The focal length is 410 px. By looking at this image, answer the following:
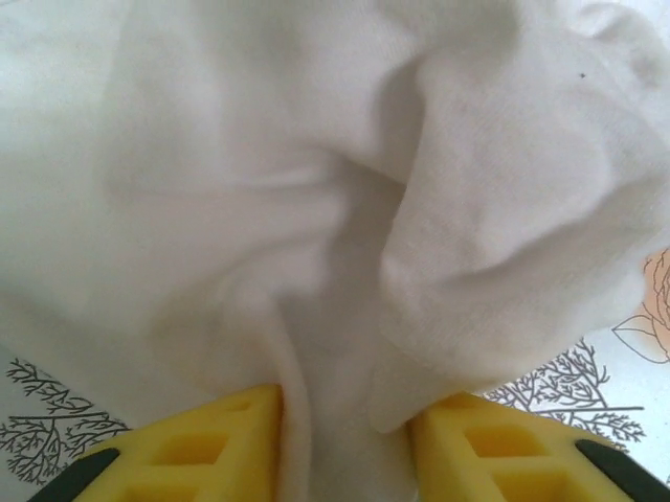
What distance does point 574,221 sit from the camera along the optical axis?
9.2 centimetres

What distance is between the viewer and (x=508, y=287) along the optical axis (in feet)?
0.282

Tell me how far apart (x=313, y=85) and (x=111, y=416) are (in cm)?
9.2

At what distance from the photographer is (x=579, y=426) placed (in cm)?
10.0

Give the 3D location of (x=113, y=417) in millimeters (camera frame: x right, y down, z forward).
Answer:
(-53, 39, 95)

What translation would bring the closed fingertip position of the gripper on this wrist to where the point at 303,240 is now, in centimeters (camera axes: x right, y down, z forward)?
(-1.0, -3.7, 0.4)

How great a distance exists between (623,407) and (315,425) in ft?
0.252

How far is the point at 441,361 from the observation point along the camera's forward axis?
82 mm

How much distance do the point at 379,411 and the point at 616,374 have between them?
62mm

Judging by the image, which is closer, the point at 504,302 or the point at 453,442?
the point at 453,442

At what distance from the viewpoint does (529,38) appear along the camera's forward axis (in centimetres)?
9.4

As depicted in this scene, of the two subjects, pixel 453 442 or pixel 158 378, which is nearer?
pixel 453 442

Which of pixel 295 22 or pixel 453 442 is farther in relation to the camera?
pixel 295 22

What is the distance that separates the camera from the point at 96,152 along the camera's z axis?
97mm

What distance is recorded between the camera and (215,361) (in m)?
0.095

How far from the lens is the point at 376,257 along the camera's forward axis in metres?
0.097

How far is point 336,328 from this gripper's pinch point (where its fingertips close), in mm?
17

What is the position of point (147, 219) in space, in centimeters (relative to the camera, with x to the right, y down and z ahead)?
(-4.6, -0.8, 9.7)

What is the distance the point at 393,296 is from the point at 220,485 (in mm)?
48

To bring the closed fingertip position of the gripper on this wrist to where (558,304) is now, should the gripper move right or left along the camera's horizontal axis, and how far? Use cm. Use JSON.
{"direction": "right", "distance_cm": 4.5}

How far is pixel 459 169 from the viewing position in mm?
90

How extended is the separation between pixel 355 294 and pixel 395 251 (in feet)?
0.049

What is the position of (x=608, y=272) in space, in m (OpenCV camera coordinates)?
(0.060, 0.005, 0.090)
